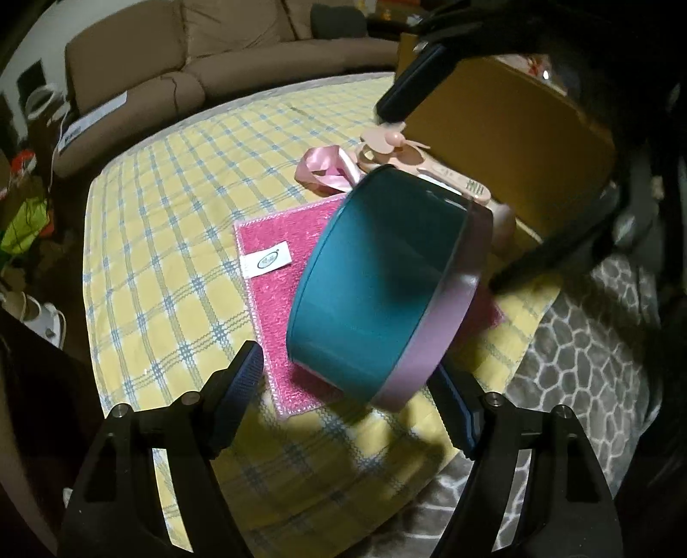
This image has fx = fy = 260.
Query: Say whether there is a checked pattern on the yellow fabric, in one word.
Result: Yes
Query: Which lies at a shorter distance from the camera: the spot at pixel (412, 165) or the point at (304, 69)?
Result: the spot at pixel (412, 165)
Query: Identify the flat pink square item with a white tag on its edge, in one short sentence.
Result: It is a pink cloth.
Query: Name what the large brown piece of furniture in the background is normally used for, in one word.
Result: Sitting
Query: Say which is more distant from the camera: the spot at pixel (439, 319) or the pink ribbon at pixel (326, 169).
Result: the pink ribbon
